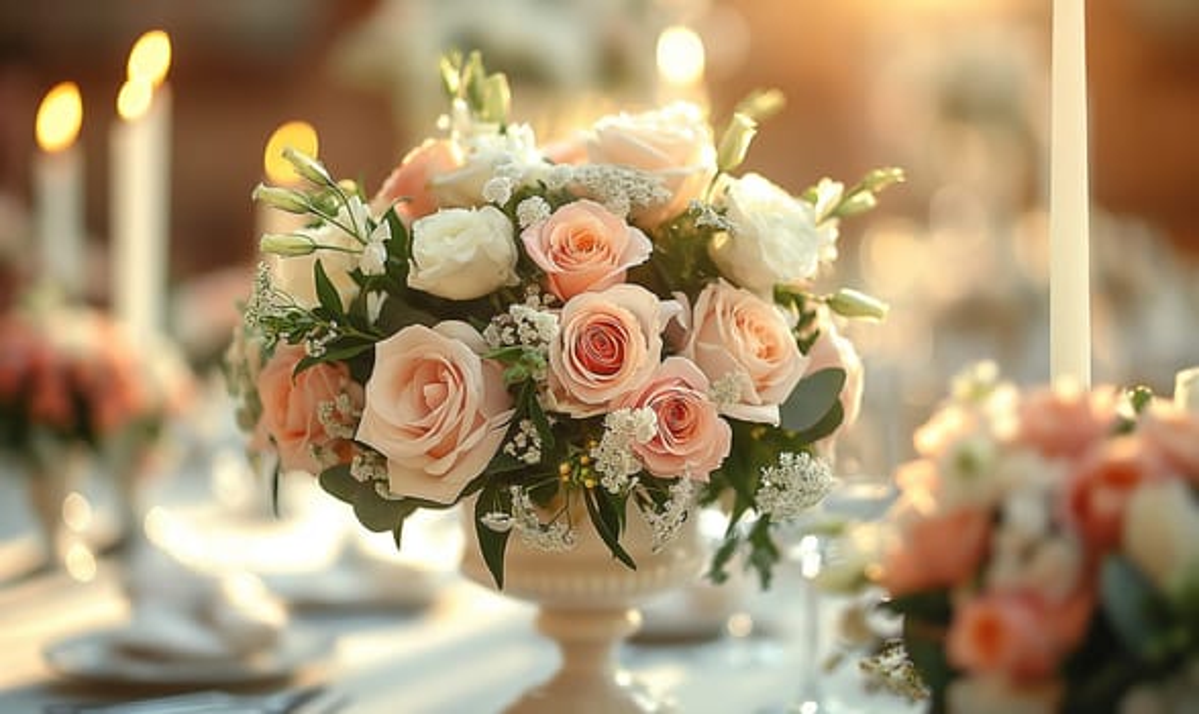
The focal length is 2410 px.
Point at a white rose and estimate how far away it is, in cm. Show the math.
Pixel: (769, 235)
Opposite edges: (718, 200), (818, 264)
Size in pixels = √((818 - 718)² + (264 - 200)²) = 119 px
Actual size ≈ 5.5 cm
Depth = focal length × actual size / size in pixels = 2410 × 5.5 / 119 = 111.4 cm
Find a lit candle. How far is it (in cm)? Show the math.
Pixel: (143, 190)
Opposite edges: (139, 337), (147, 35)
Size in pixels = √((147 - 139)² + (337 - 35)²) = 302 px
Actual size ≈ 22.5 cm
Depth = focal length × actual size / size in pixels = 2410 × 22.5 / 302 = 179.6 cm
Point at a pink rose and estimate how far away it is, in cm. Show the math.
Pixel: (435, 409)
Opposite edges: (431, 498), (441, 323)
Size in pixels = √((441 - 431)² + (498 - 323)²) = 175 px
Actual size ≈ 7.7 cm
Depth = focal length × actual size / size in pixels = 2410 × 7.7 / 175 = 106.0 cm
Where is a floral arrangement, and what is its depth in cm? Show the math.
Pixel: (553, 331)
Opposite edges: (241, 331), (877, 313)
Size in pixels = √((877 - 241)² + (331 - 313)²) = 636 px
Actual size ≈ 29.0 cm
Depth = focal length × actual size / size in pixels = 2410 × 29.0 / 636 = 109.9 cm
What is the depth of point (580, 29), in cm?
203.0
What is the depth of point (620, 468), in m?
1.060
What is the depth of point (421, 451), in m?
1.056
